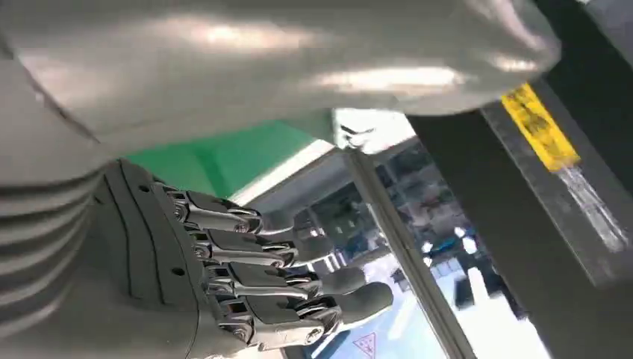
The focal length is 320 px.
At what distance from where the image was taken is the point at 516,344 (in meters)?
2.24

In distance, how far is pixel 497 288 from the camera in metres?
2.35

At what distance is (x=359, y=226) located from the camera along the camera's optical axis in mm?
2807

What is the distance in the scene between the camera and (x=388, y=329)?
255.9 cm

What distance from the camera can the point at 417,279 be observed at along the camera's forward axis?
2.52m

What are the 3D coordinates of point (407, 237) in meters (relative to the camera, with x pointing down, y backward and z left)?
(0.451, -2.612, -0.729)

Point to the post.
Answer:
(537, 194)

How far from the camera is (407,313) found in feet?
8.27

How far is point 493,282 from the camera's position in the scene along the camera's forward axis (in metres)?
2.37

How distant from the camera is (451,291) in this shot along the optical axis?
8.086ft

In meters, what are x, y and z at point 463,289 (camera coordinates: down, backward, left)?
(0.813, -2.435, -1.102)
